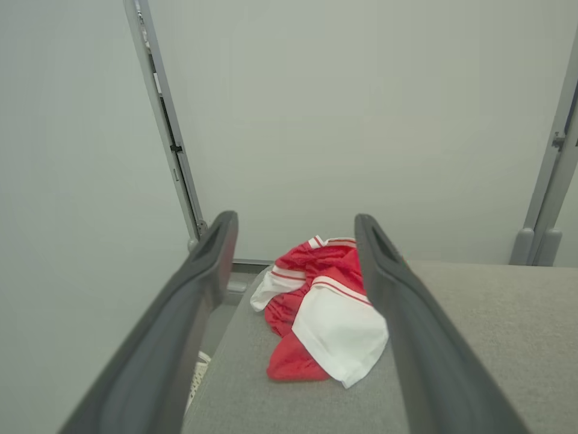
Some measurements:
> What's the additional depth of pixel (336, 188) compared with pixel (424, 272) in cm?
34.8
> What's the additional depth of pixel (344, 150) compared with pixel (56, 173) in cm?
31.0
> What's the additional depth of pixel (577, 260) compared with pixel (509, 50) in cm?
18.7
> Where along the depth axis is pixel (366, 131), counting from the camera in cm?
74.7
